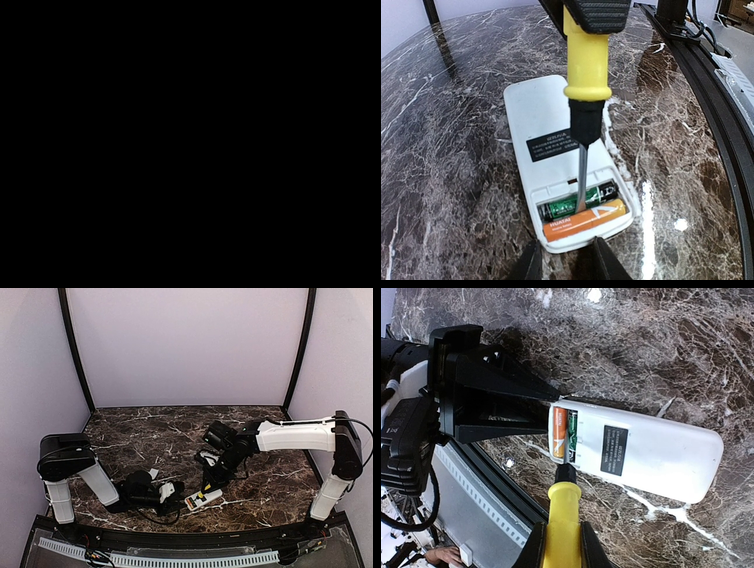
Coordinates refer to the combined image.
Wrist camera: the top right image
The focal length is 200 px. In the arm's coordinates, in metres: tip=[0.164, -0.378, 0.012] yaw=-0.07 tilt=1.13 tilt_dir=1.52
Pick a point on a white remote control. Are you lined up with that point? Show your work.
White remote control: at (550, 116)
Going straight down, the gripper lands at: (567, 247)
Gap right in the image ≈ -0.009 m
Gap up in the image ≈ 0.080 m
Image right, in the arm's axes = (cos(yaw), sin(yaw)) = (cos(-0.07), sin(-0.07)) = (0.998, -0.070)
Image up, in the arm's axes = (-sin(yaw), cos(yaw)) = (0.070, 0.998)
Move = gap right · image right + gap up · image up = -0.009 · (0.998, -0.070) + 0.080 · (0.070, 0.998) = (-0.003, 0.080) m
New position = tip + move = (0.164, -0.378) + (-0.003, 0.080) = (0.161, -0.298) m
Length of the move = √((-0.003)² + 0.080²) = 0.080 m
Lined up (within 0.02 m)? 0.080 ≥ 0.02, so no
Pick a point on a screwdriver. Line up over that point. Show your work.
Screwdriver: at (586, 58)
Going straight down, the gripper lands at: (567, 247)
Gap right in the image ≈ 0.011 m
Gap up in the image ≈ 0.045 m
Image right, in the arm's axes = (cos(yaw), sin(yaw)) = (cos(-0.07), sin(-0.07)) = (0.998, -0.070)
Image up, in the arm's axes = (-sin(yaw), cos(yaw)) = (0.070, 0.998)
Move = gap right · image right + gap up · image up = 0.011 · (0.998, -0.070) + 0.045 · (0.070, 0.998) = (0.014, 0.044) m
New position = tip + move = (0.164, -0.378) + (0.014, 0.044) = (0.178, -0.334) m
Length of the move = √(0.014² + 0.044²) = 0.046 m
Lined up already (within 0.02 m)? 0.046 ≥ 0.02, so no
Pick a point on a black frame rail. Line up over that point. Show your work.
Black frame rail: at (707, 116)
Going straight down, the gripper lands at: (567, 247)
Gap right in the image ≈ 0.136 m
Gap up in the image ≈ 0.098 m
Image right, in the arm's axes = (cos(yaw), sin(yaw)) = (cos(-0.07), sin(-0.07)) = (0.998, -0.070)
Image up, in the arm's axes = (-sin(yaw), cos(yaw)) = (0.070, 0.998)
Move = gap right · image right + gap up · image up = 0.136 · (0.998, -0.070) + 0.098 · (0.070, 0.998) = (0.143, 0.088) m
New position = tip + move = (0.164, -0.378) + (0.143, 0.088) = (0.307, -0.290) m
Length of the move = √(0.143² + 0.088²) = 0.168 m
Lined up already (within 0.02 m)? 0.168 ≥ 0.02, so no
